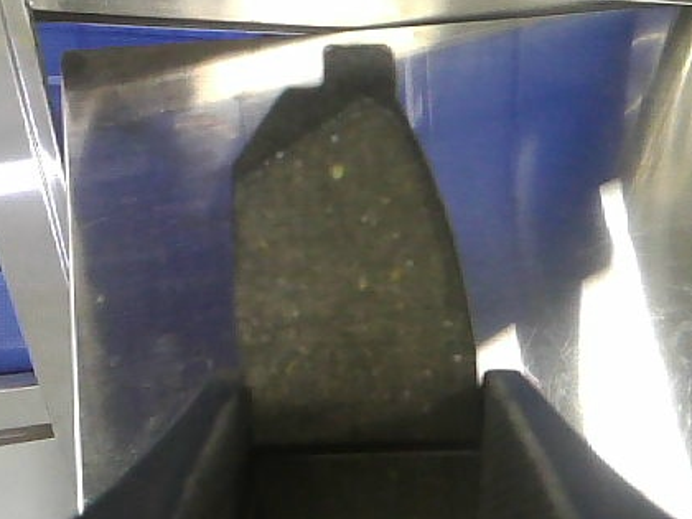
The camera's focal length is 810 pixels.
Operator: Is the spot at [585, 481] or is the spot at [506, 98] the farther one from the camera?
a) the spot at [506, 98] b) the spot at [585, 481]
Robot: a
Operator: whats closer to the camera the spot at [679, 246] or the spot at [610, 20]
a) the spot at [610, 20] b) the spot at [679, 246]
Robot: b
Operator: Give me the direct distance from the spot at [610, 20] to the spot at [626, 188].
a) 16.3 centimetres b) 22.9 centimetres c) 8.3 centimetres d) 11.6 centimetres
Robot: b
